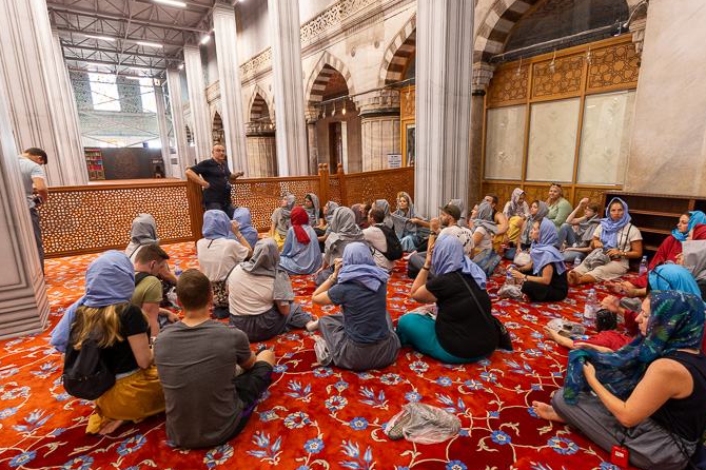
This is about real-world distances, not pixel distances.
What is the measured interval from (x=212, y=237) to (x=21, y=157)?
239cm

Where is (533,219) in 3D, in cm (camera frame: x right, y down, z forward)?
(239, -20, 475)

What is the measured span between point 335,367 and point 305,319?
2.14 feet

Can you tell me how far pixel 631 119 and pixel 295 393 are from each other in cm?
592

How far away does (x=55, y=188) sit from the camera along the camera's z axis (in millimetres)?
4786

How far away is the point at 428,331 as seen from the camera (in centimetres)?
245

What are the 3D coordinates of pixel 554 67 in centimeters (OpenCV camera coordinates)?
(339, -280, 608)

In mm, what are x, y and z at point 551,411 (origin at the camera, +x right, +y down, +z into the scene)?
(1028, 913, 1838)

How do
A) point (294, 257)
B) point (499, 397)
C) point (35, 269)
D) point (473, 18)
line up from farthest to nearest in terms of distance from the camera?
point (473, 18) > point (294, 257) > point (35, 269) > point (499, 397)

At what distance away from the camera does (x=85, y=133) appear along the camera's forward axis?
71.7ft

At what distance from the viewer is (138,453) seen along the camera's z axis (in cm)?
174

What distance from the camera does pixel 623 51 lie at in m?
5.25

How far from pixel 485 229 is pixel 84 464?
3932 millimetres

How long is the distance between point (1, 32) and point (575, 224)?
30.7 ft

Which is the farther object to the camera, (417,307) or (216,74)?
(216,74)

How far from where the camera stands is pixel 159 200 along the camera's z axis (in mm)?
5525

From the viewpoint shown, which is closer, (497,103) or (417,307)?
(417,307)

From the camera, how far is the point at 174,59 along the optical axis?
18713 mm

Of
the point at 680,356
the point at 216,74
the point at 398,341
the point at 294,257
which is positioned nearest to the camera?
the point at 680,356

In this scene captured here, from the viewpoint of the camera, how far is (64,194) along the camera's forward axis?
16.1 ft

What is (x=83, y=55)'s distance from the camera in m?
18.5

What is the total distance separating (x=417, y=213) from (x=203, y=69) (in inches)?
643
